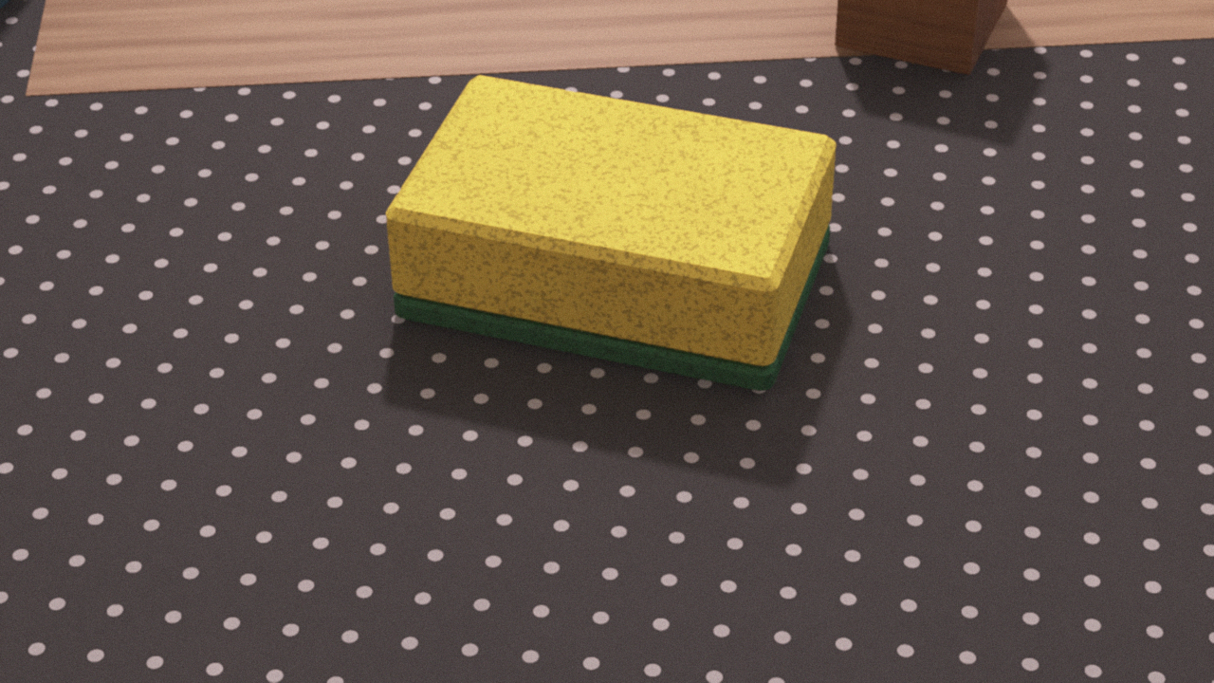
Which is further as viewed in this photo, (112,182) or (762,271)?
(112,182)

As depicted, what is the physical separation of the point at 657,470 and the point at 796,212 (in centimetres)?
6.2

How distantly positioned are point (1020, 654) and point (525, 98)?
0.170 metres

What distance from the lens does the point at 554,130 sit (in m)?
0.496

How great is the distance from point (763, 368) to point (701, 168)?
0.152ft

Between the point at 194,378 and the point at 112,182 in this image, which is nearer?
the point at 194,378

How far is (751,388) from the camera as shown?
0.474 meters

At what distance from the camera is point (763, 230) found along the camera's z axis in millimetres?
468

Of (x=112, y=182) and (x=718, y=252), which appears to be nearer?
(x=718, y=252)

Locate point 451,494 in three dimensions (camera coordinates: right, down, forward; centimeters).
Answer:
(-3.1, 3.1, 45.2)

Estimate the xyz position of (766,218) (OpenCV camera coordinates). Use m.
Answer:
(0.033, -0.026, 0.471)

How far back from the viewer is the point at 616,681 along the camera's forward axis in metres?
0.415

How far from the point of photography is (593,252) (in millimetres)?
465

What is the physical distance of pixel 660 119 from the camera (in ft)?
1.635

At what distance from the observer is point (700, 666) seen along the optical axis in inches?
16.44

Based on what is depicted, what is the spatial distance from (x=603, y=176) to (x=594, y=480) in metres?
0.069

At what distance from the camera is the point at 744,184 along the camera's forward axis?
480 millimetres
